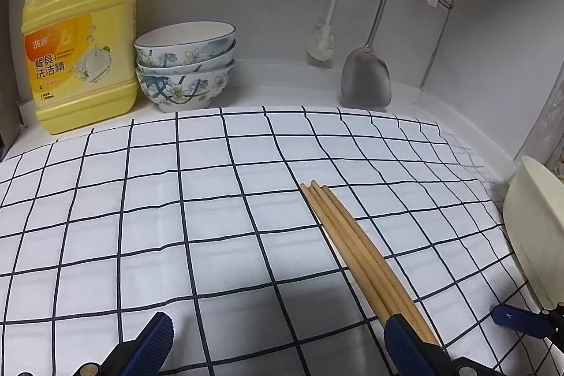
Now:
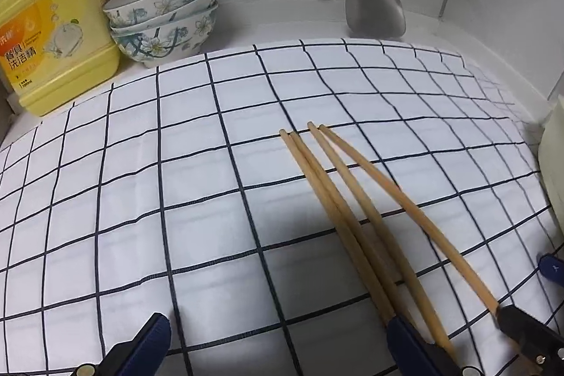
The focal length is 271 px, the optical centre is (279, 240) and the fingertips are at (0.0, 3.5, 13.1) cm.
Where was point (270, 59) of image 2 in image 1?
[276, 121]
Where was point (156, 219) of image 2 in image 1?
[180, 250]
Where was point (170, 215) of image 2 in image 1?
[193, 248]
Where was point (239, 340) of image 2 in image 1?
[257, 356]
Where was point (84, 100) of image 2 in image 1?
[103, 129]
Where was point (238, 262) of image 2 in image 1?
[255, 292]
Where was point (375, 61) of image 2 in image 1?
[364, 131]
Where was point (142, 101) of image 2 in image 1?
[162, 142]
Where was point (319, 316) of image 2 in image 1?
[323, 338]
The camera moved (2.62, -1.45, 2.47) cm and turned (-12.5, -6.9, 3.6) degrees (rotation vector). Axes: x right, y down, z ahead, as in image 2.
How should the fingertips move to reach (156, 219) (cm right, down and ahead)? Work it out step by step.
Match in image 1: (180, 250)
Lens distortion: small
Without the rotation = (180, 250) rotated by (12.5, 6.9, -3.6) degrees = (214, 196)
Parallax in x = 214 - 156 = 58 px
Pixels from centre = 214 - 279 = -65 px
Depth = (focal length × move right - pixels from centre × move ahead) / parallax = (271 × 2.62 - (-65) × 2.47) / 58 = (710.02 - (-160.55)) / 58 = 870.57 / 58 = 15.0 cm
Right of the camera ≈ -7.3 cm
Down from the camera ≈ -1.2 cm
From the fingertips = (right, down, depth) - fingertips = (-7.3, -1.2, 15.0) - (0.0, 3.5, 13.1) = (-7.3, -4.7, 1.9) cm
Would the fingertips close on that exact spot? no
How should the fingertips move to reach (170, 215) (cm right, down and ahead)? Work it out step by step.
Match in image 1: (193, 248)
Lens distortion: small
Without the rotation = (193, 248) rotated by (12.5, 6.9, -3.6) degrees = (226, 193)
Parallax in x = 226 - 170 = 56 px
Pixels from centre = 226 - 279 = -53 px
Depth = (focal length × move right - pixels from centre × move ahead) / parallax = (271 × 2.62 - (-53) × 2.47) / 56 = (710.02 - (-130.91)) / 56 = 840.93 / 56 = 15.0 cm
Right of the camera ≈ -6.4 cm
Down from the camera ≈ -1.5 cm
From the fingertips = (right, down, depth) - fingertips = (-6.4, -1.5, 15.0) - (0.0, 3.5, 13.1) = (-6.4, -5.0, 1.9) cm
Would the fingertips close on that exact spot? no
